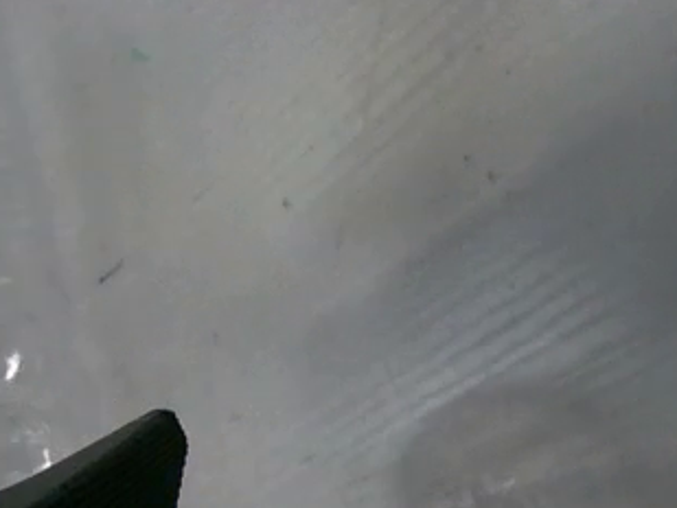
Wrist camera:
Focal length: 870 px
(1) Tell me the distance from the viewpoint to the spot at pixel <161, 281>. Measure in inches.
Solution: 7.9
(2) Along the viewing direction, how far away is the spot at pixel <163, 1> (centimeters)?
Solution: 17.7
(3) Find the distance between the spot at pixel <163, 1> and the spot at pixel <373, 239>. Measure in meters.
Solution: 0.062
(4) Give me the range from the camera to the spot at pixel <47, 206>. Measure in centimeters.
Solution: 20.9
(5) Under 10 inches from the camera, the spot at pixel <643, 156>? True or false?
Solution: True
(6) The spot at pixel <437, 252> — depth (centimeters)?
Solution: 16.9
